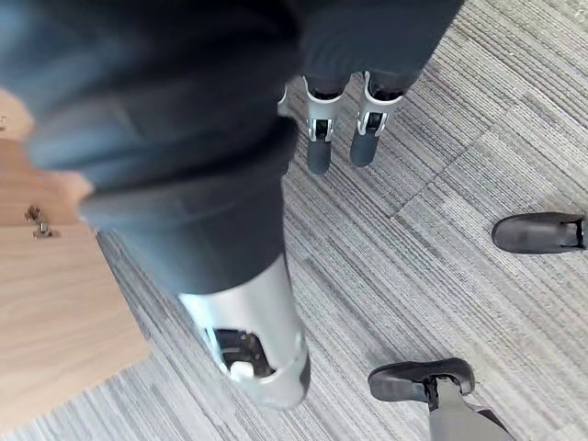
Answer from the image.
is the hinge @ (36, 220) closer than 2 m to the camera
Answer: Yes
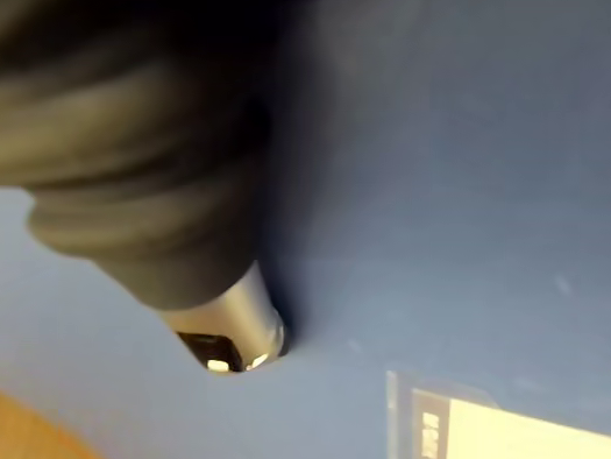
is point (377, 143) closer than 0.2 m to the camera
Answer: Yes
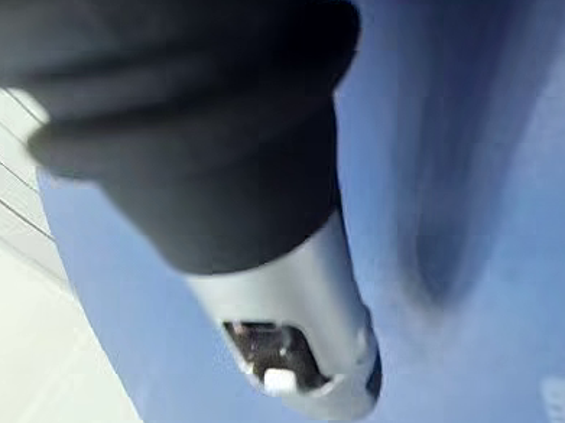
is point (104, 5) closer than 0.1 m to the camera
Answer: Yes
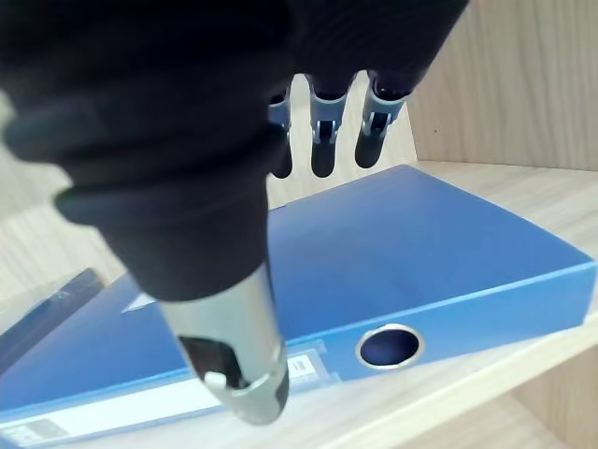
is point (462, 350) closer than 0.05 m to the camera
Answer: No
